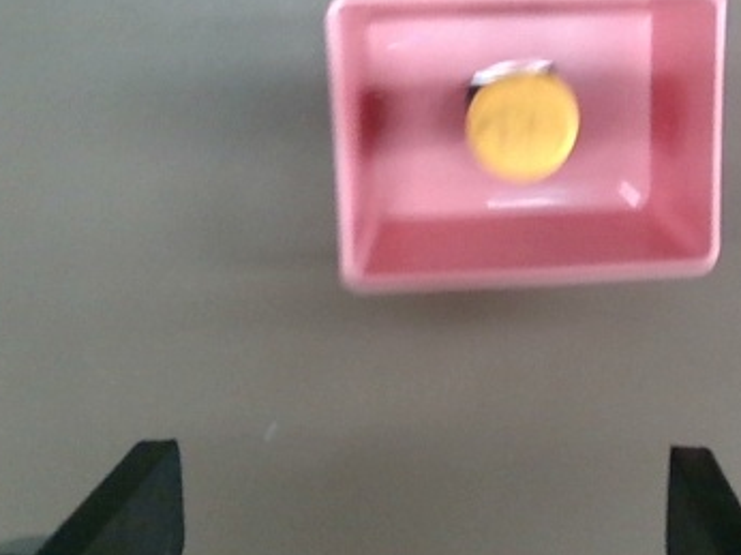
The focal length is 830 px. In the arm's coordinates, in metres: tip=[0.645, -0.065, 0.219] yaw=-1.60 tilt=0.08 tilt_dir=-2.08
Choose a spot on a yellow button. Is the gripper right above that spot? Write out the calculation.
Yellow button: pixel (521, 114)
Going straight down, the gripper lands at: (425, 250)
Gap right in the image ≈ 0.035 m
Gap up in the image ≈ 0.057 m
Image right, in the arm's axes = (cos(yaw), sin(yaw)) = (cos(-1.60), sin(-1.60)) = (-0.029, -1.000)
Image up, in the arm's axes = (-sin(yaw), cos(yaw)) = (1.000, -0.029)
Move = gap right × image right + gap up × image up = 0.035 × (-0.029, -1.000) + 0.057 × (1.000, -0.029) = (0.056, -0.037) m
New position = tip + move = (0.645, -0.065) + (0.056, -0.037) = (0.701, -0.102) m
Distance to move = √(0.056² + (-0.037)²) = 0.067 m
Lined up (within 0.02 m)? 0.067 ≥ 0.02, so no
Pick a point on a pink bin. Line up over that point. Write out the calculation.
Pink bin: pixel (626, 211)
Going straight down, the gripper lands at: (425, 250)
Gap right in the image ≈ 0.093 m
Gap up in the image ≈ 0.005 m
Image right, in the arm's axes = (cos(yaw), sin(yaw)) = (cos(-1.60), sin(-1.60)) = (-0.029, -1.000)
Image up, in the arm's axes = (-sin(yaw), cos(yaw)) = (1.000, -0.029)
Move = gap right × image right + gap up × image up = 0.093 × (-0.029, -1.000) + 0.005 × (1.000, -0.029) = (0.002, -0.093) m
New position = tip + move = (0.645, -0.065) + (0.002, -0.093) = (0.647, -0.158) m
Distance to move = √(0.002² + (-0.093)²) = 0.093 m
Lined up to begin with (within 0.02 m)? 0.093 ≥ 0.02, so no
